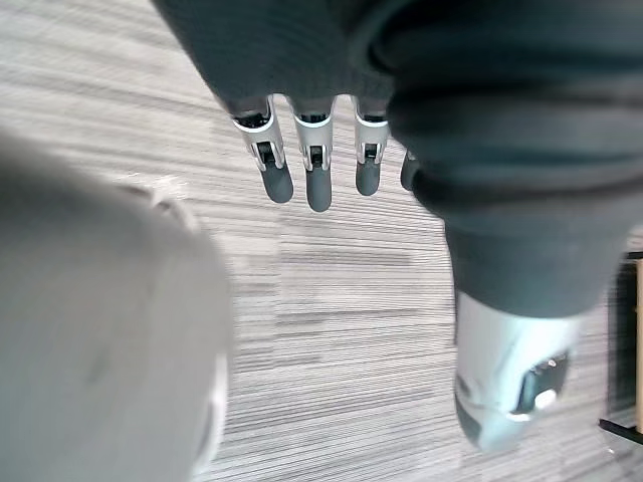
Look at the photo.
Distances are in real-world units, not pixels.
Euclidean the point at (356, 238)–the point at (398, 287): 15.1 cm
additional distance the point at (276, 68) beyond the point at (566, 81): 2.8 cm
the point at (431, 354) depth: 70.1 cm
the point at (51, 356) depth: 11.1 cm
